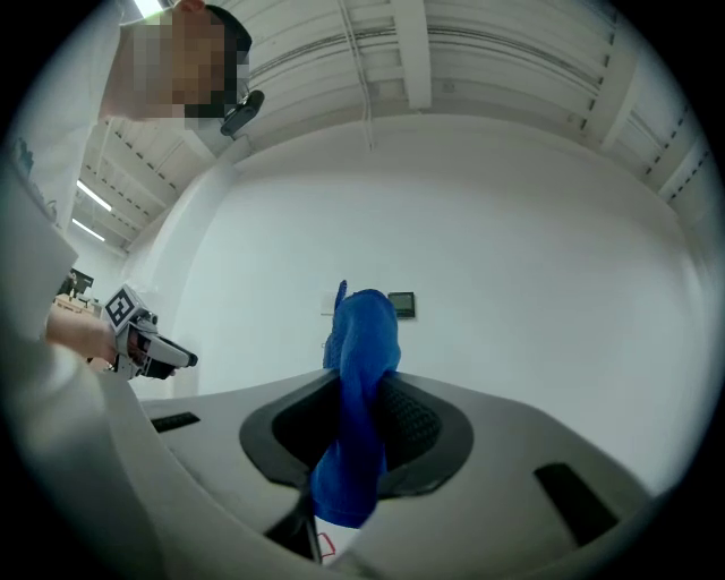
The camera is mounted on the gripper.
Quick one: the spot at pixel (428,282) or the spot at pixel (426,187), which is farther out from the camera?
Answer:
The spot at pixel (426,187)
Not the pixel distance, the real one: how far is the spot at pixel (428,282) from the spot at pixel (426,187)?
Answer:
Around 48.5 cm
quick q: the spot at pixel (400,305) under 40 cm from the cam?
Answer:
No
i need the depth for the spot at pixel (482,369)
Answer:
Around 42.5 cm
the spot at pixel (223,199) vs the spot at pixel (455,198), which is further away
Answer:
The spot at pixel (223,199)
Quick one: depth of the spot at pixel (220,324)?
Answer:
Around 71.1 cm
